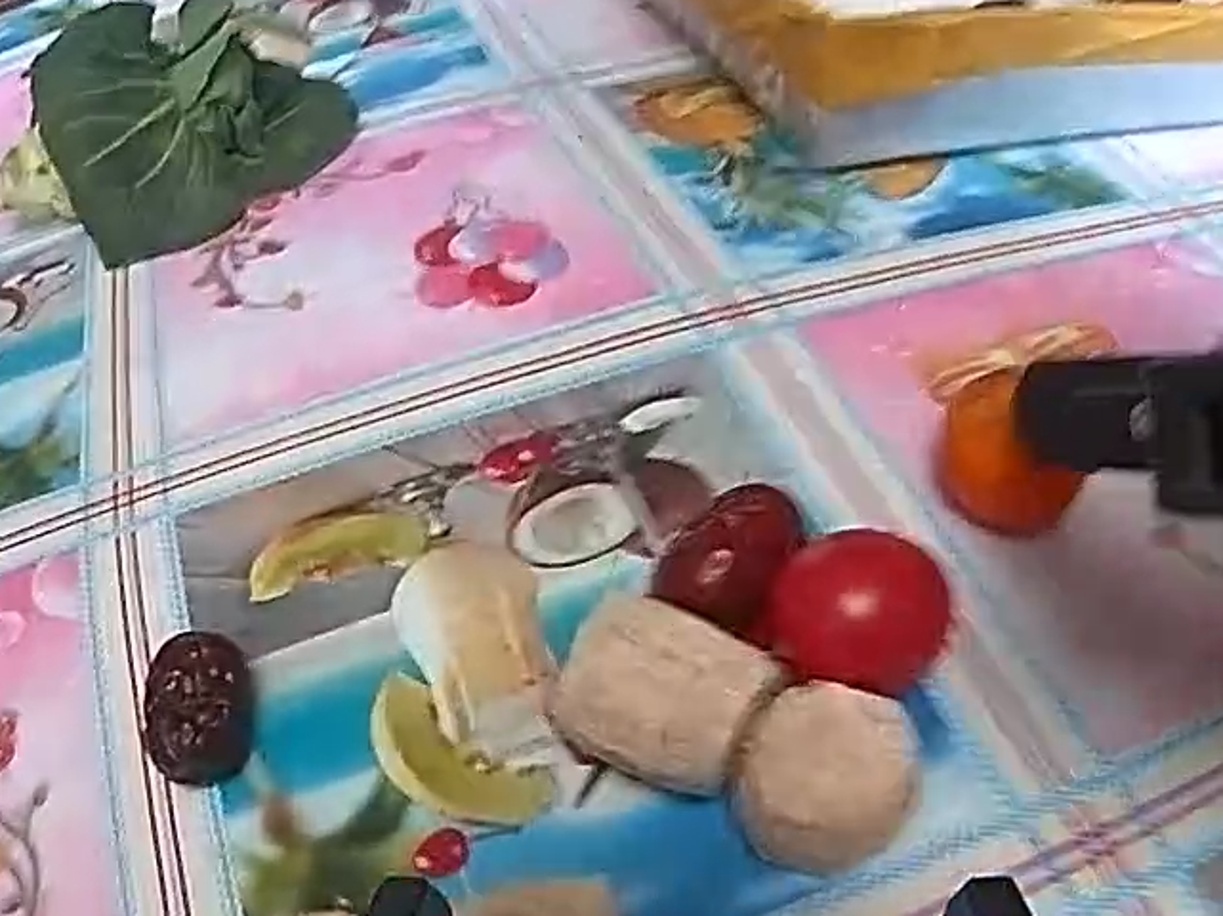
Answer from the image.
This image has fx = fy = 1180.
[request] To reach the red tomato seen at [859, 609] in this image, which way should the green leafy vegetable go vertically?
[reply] Down.
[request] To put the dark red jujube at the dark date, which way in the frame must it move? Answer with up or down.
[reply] Down.
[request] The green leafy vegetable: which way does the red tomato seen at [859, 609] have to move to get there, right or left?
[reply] Left.
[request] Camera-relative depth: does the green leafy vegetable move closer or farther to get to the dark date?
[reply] Closer.
